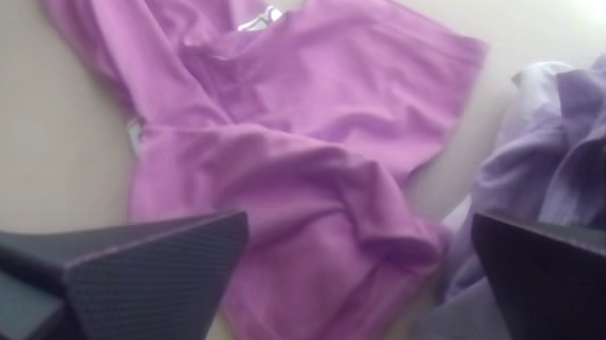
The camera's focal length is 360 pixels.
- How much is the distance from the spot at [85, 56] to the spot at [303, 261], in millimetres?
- 281 millimeters
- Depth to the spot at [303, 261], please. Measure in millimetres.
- 202 millimeters
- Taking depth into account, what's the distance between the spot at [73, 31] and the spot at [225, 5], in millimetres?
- 181 millimeters
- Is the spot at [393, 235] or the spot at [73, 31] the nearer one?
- the spot at [393, 235]
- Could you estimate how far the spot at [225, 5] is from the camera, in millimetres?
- 280 millimeters
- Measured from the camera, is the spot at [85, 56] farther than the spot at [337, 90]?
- yes
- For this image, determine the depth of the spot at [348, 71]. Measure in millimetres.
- 261 millimeters
